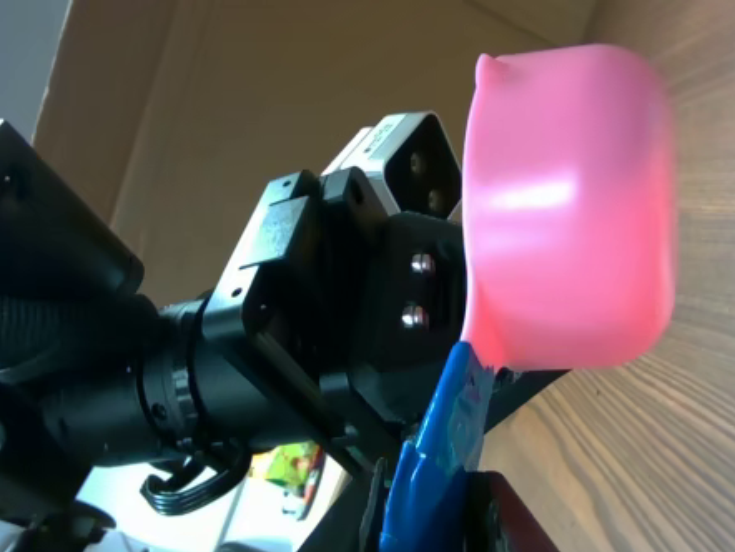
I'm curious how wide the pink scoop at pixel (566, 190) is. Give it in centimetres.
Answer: 3.9 cm
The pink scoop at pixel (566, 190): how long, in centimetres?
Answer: 6.6 cm
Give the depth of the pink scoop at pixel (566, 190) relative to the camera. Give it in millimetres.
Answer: 96 mm
